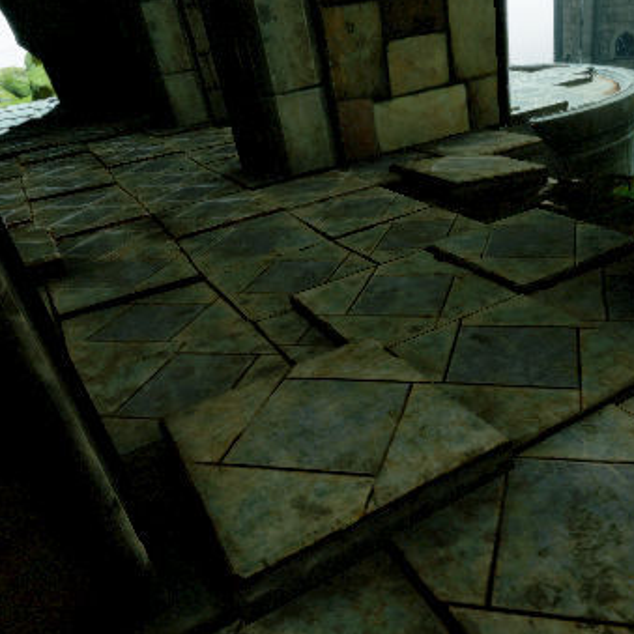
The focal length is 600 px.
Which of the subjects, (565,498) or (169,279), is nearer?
(565,498)

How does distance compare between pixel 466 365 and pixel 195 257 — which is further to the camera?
pixel 195 257

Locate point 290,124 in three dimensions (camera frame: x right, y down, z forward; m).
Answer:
(-0.18, -1.59, 5.27)

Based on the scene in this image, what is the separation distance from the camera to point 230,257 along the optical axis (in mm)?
3931

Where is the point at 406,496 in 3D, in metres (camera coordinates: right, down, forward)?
(0.23, 0.46, 1.49)

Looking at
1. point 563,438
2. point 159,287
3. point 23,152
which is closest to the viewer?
point 563,438

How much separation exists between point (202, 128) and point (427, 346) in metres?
7.35

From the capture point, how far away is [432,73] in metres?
5.69

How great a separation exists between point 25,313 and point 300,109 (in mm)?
4103

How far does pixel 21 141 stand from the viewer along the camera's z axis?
997 centimetres

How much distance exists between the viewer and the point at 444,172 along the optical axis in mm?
4745

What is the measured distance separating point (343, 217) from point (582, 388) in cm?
264

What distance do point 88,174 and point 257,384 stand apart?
18.0 feet

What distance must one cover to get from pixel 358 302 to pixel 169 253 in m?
1.75

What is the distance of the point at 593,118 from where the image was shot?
6.71m

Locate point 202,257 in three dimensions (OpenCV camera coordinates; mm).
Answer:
(-687, -359, 4007)

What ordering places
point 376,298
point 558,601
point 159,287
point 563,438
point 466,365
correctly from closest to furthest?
point 558,601 → point 563,438 → point 466,365 → point 376,298 → point 159,287

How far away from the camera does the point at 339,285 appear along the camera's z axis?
302cm

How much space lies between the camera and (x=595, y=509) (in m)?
1.43

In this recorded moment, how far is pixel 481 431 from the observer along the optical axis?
162 centimetres

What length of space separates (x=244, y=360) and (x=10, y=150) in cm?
770

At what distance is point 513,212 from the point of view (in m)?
4.04

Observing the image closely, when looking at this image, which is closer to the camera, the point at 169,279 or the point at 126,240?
the point at 169,279
